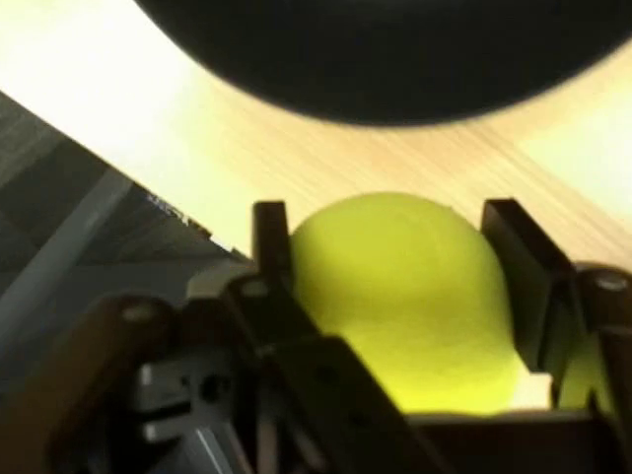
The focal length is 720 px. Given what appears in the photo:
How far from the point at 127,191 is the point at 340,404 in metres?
1.32

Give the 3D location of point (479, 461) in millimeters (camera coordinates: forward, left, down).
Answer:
(87, -19, 27)

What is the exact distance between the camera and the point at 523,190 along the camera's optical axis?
0.29 m

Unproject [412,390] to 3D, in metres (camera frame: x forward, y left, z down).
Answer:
(0.143, -0.019, 0.030)

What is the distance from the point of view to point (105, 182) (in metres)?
1.30

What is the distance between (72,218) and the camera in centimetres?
119.9

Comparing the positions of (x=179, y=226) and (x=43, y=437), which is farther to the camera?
(x=179, y=226)

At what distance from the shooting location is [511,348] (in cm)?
14.8

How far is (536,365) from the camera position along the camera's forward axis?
0.14 metres

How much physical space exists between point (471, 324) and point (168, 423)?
6.3 centimetres

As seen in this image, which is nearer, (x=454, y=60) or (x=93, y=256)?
(x=454, y=60)

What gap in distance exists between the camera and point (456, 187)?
29.5 centimetres

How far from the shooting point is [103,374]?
0.334ft

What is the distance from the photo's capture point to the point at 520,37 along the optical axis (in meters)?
0.21

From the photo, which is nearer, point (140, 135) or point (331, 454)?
point (331, 454)

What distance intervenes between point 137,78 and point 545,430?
0.24m

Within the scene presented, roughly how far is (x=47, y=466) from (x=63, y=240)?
3.730 feet

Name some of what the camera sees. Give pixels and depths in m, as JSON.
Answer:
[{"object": "black bowl", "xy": [406, 54], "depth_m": 0.223}, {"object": "rounded yellow-green toy", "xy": [403, 314], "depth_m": 0.143}]
